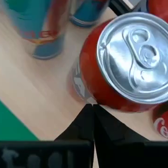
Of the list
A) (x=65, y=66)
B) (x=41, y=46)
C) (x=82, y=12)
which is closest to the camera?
(x=41, y=46)

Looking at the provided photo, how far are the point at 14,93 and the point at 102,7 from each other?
14.1 centimetres

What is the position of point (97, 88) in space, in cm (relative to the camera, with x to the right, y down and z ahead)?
(0.8, 0.3, 9.1)

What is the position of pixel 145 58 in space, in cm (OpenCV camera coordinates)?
(3.4, -1.4, 8.4)

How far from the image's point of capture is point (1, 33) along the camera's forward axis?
0.605ft

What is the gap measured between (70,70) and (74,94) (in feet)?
0.105

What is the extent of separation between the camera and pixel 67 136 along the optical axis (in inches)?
2.42

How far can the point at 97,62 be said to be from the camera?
8.3 centimetres

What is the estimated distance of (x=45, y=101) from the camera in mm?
184

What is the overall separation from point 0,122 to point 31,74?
0.090 m

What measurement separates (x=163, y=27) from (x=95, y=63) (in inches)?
1.81

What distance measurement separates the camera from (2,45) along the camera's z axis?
183mm

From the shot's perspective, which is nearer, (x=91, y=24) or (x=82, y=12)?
(x=82, y=12)

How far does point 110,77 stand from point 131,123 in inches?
5.60

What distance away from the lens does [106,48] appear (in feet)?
0.273

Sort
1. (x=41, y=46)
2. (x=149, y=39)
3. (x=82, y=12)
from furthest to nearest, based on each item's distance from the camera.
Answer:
(x=82, y=12)
(x=41, y=46)
(x=149, y=39)

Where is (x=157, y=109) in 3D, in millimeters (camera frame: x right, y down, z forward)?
(96, 33, 201)

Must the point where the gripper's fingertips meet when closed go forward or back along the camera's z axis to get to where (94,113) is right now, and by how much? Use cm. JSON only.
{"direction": "back", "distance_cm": 2.0}

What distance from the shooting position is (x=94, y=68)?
87 mm

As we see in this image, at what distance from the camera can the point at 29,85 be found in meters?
0.184

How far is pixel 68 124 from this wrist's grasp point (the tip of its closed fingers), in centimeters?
8.7

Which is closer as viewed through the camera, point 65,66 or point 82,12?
point 82,12

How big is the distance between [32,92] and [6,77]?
0.118 ft

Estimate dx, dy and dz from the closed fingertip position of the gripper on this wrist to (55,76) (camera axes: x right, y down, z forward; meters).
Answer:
(-0.043, -0.029, 0.082)

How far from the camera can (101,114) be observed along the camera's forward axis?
85 mm

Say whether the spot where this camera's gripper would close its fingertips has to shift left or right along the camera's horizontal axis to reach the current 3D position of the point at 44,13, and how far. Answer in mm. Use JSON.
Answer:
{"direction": "left", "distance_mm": 31}

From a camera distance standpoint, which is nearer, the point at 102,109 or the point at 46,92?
the point at 102,109
